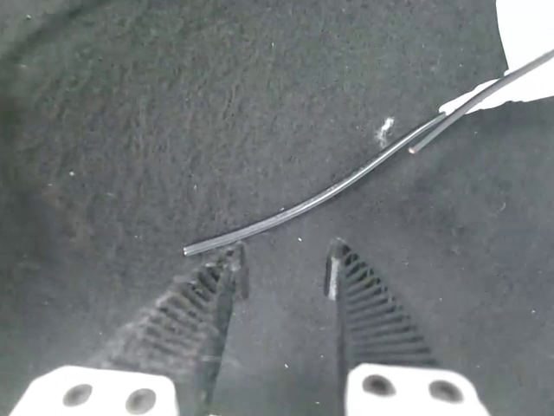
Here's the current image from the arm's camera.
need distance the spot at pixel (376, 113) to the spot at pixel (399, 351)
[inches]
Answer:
4.5 inches
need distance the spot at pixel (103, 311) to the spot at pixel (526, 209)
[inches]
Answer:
8.0 inches
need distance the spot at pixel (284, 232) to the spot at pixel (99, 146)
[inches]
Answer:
3.5 inches
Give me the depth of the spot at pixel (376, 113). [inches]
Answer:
6.9 inches
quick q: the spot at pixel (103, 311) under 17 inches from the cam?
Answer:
yes
